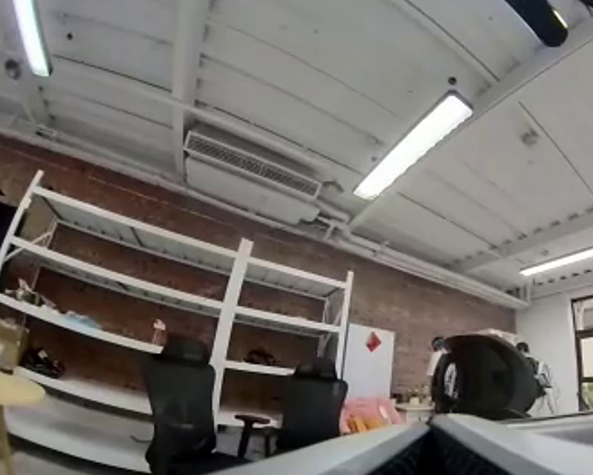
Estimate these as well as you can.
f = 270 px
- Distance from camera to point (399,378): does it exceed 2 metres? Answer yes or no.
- yes
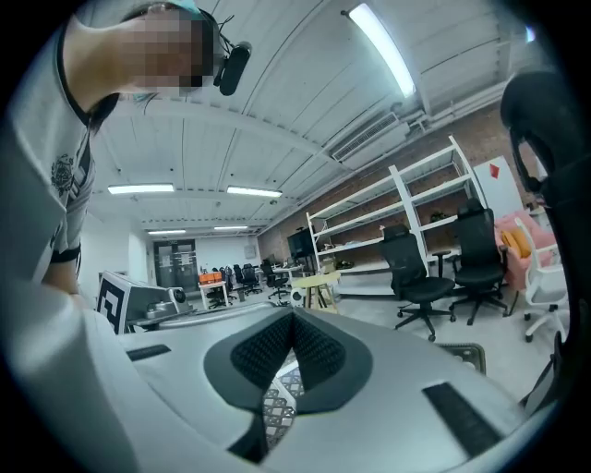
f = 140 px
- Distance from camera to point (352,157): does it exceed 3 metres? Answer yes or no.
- no
